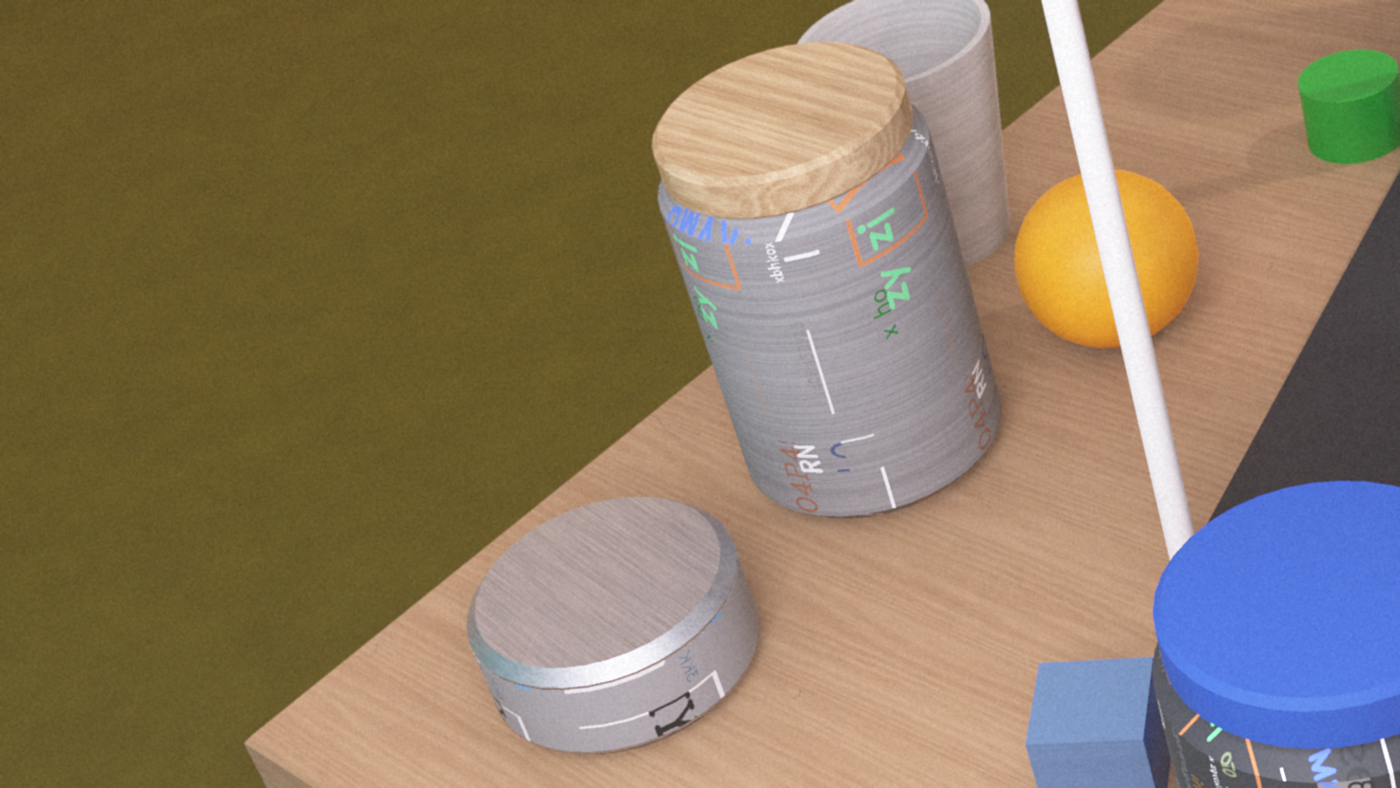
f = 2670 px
is point (723,200) further away than 0.33 metres from cam
A) No
B) Yes
B)
Tell me how far into the scene the cylinder near (1351,106) sits, measured from the camera.
A) 0.256 metres
B) 0.599 metres
C) 0.392 metres
D) 0.916 metres
D)
How far apart are the can near (614,625) and the jar near (827,279) in real space, point to point?
A) 0.066 metres
B) 0.217 metres
C) 0.119 metres
C)
Say which is more distant from the camera: the can near (614,625) or point (148,317).
A) the can near (614,625)
B) point (148,317)
B)
How far off is point (1220,662) from whoever took this picture?
A) 1.134 metres
B) 0.577 metres
B)
Is the distance from the camera to the cube near (1097,726) greater than the distance to point (406,495)?
A) No
B) Yes
A)
Distance of the jar near (827,279) from the lens?
A) 0.787 metres
B) 0.393 metres
C) 3.148 metres
D) 1.574 metres
A)
Using depth, how far is the cube near (1097,726) from the cylinder near (1351,106)?
A) 0.167 metres
B) 0.310 metres
B)
